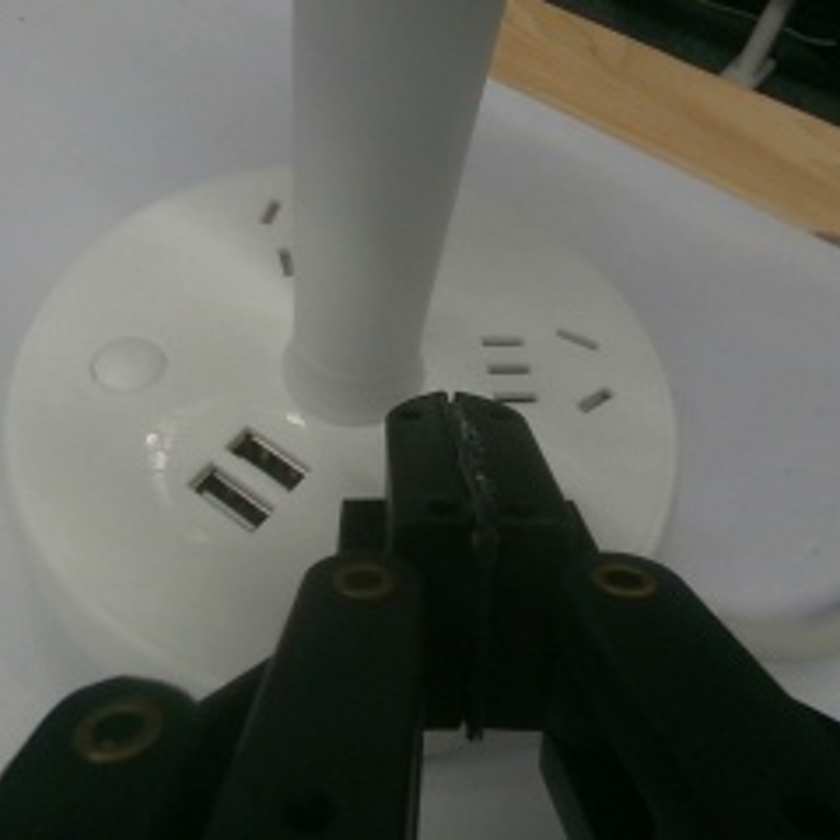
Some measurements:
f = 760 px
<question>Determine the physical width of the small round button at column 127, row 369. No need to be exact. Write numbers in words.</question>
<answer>one centimetre</answer>
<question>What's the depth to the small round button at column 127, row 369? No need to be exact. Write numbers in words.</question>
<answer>thirteen centimetres</answer>
